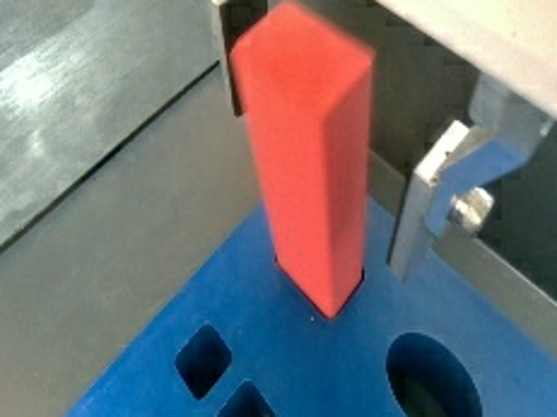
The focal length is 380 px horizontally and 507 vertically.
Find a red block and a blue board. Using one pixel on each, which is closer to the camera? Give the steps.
Red block: pixel (302, 80), depth ≈ 11.5 cm
Blue board: pixel (239, 406), depth ≈ 18.7 cm
Comparison: 11.5 < 18.7
Closer: red block
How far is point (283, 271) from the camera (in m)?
0.203
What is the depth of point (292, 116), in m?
0.117
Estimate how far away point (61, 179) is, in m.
0.304
